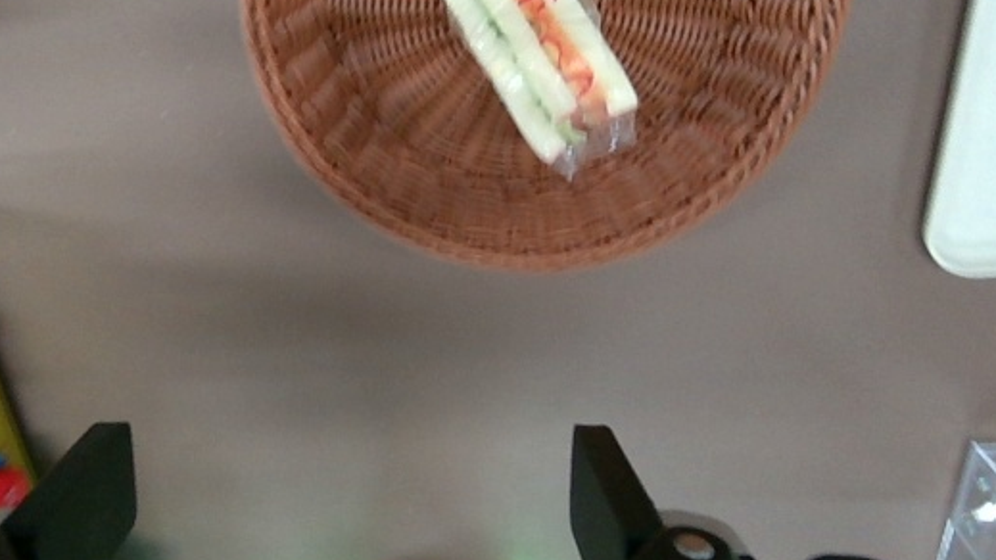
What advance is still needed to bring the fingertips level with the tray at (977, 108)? 10.4in.
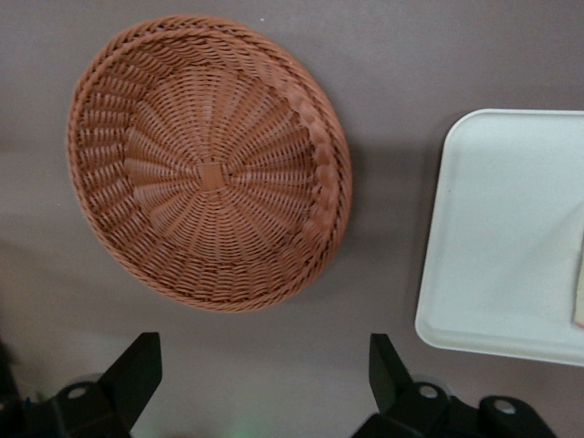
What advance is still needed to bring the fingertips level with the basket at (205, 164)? 9.1in.
